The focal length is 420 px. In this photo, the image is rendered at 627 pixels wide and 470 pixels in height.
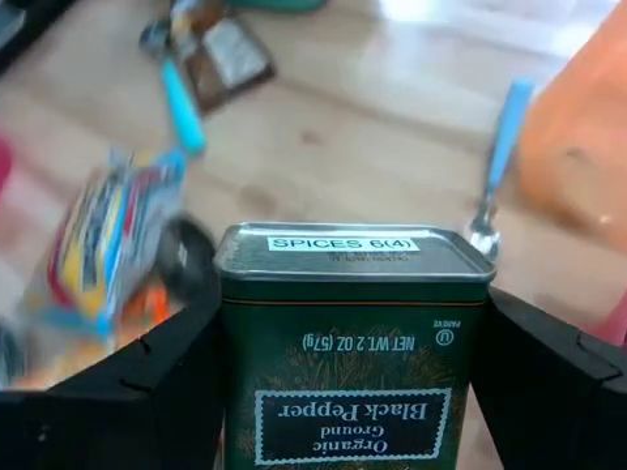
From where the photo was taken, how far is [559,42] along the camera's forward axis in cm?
33.7

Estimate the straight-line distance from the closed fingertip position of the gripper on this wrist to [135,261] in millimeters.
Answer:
212

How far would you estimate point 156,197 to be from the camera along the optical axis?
0.295 meters

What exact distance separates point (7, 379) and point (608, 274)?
0.403 meters

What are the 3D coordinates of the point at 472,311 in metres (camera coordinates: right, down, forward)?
(0.032, 0.016, 0.086)

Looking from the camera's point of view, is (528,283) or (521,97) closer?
(528,283)

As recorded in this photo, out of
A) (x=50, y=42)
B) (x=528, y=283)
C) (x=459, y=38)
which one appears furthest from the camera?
(x=50, y=42)

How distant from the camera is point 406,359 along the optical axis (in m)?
0.089

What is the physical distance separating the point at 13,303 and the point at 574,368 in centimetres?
39.0

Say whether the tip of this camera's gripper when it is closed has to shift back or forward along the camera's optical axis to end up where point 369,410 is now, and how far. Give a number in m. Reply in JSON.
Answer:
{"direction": "back", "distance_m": 0.018}

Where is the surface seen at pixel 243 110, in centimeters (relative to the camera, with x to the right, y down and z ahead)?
(-6.1, -11.0, 37.5)

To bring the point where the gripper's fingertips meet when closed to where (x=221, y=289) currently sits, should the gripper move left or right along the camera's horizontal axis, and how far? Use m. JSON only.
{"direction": "left", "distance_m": 0.029}

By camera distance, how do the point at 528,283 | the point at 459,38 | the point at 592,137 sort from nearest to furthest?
the point at 528,283, the point at 592,137, the point at 459,38

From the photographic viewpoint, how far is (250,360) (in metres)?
0.085

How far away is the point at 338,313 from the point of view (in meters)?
0.084

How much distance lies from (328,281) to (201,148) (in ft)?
1.007

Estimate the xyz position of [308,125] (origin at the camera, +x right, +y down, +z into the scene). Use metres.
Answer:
(-0.004, -0.090, 0.352)

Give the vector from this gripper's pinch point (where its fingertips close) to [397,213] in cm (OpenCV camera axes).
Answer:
(4.9, -3.3, 19.3)

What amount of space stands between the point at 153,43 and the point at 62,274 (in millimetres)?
261

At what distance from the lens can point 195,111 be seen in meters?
0.379

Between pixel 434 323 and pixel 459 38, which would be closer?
pixel 434 323

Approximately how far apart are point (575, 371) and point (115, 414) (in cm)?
6.4

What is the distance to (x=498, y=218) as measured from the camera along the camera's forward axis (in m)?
0.286

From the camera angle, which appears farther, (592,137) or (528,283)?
(592,137)

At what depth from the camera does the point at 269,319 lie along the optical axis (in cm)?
8.3

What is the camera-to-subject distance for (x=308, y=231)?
10.0 cm

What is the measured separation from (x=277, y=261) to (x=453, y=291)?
0.036 metres
